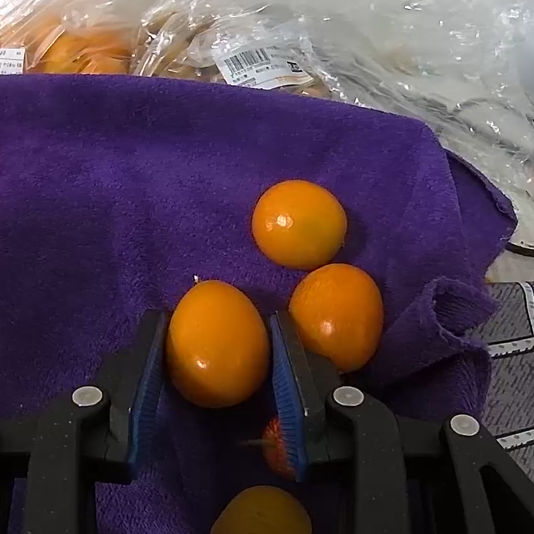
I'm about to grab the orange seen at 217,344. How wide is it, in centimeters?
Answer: 2.8 cm
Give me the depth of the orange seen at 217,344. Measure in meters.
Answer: 0.100 m
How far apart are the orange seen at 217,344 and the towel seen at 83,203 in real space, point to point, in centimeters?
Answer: 10.3 cm
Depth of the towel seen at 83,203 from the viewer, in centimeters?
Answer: 17.2 cm
